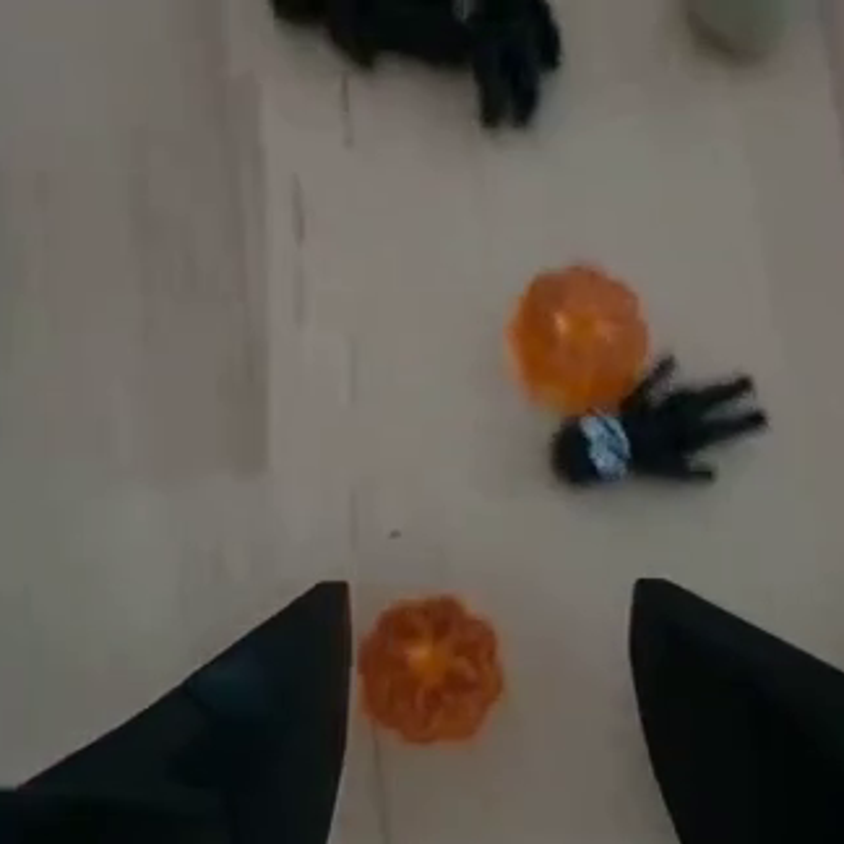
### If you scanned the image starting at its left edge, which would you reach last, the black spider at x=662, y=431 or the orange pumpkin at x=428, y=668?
the black spider

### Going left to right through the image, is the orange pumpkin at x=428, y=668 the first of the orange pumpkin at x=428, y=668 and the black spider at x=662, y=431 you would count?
yes

